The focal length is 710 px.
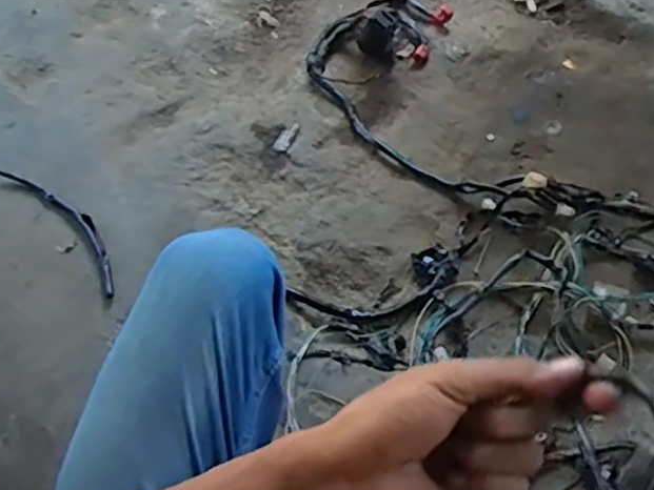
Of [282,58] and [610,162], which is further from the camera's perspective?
[282,58]

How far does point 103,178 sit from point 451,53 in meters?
0.570

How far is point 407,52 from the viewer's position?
1129 millimetres

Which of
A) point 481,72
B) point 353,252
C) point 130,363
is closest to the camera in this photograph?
point 130,363

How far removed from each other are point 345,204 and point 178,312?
19.82 inches

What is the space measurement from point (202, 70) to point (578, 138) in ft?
1.957

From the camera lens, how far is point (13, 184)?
40.08 inches

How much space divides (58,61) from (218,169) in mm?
355

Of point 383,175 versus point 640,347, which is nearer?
point 640,347

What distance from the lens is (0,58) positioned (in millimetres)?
1158

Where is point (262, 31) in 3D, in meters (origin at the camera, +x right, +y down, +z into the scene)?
(-0.107, -0.359, 1.183)

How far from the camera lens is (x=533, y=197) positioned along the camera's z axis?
3.191 feet

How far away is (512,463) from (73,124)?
885 millimetres

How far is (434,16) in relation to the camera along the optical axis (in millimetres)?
1161

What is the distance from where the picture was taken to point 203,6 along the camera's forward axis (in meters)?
1.206

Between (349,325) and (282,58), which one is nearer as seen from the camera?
(349,325)

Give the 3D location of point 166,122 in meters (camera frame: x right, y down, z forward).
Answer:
(-0.242, -0.186, 1.078)

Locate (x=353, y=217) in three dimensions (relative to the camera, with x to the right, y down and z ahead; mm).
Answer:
(37, -39, 992)

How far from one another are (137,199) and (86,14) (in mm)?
394

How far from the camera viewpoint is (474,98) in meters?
1.081

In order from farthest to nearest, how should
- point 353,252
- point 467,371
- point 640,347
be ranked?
point 353,252
point 640,347
point 467,371

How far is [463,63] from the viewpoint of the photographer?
1.114m

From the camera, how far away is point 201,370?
0.528 meters
